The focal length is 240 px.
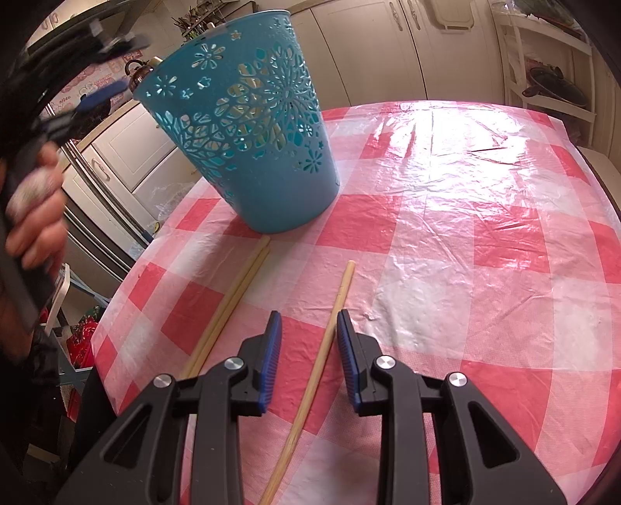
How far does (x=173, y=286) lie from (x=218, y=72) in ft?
0.639

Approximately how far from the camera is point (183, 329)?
6.69 inches

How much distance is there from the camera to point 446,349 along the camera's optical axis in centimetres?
9.6

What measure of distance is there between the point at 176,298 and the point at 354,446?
0.632ft

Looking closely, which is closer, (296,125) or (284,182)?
(296,125)

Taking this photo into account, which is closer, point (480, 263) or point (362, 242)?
point (480, 263)

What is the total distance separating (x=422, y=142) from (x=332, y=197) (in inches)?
4.65

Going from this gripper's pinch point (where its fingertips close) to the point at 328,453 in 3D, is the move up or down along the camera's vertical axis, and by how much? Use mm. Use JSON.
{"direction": "down", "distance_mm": 55}

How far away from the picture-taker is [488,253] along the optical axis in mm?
115

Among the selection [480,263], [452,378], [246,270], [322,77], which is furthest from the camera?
[322,77]

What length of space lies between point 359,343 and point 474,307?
0.067m

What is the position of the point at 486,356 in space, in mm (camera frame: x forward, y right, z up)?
(84, 85, -46)

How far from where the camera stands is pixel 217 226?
245mm

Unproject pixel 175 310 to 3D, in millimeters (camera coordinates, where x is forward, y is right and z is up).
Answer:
(188, -123, -46)

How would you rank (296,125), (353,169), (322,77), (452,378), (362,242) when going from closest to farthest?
(452,378), (296,125), (362,242), (353,169), (322,77)

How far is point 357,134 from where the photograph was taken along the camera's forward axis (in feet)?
0.841

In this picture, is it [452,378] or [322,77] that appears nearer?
[452,378]

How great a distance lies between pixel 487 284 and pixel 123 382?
302 millimetres

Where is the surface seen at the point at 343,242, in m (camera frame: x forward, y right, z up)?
(0.166, 0.023, 0.013)

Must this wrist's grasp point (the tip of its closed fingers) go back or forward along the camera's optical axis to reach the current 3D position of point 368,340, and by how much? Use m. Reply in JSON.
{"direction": "back", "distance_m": 0.035}

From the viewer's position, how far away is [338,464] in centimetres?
8.1

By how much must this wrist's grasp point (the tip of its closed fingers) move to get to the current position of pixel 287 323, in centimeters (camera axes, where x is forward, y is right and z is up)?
(1.4, -1.5, -0.2)

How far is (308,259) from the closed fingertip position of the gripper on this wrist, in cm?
5.4

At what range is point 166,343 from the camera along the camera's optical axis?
0.167 m

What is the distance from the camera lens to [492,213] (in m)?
0.128

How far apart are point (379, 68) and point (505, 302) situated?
3.561 feet

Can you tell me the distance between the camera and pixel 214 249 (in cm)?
22.1
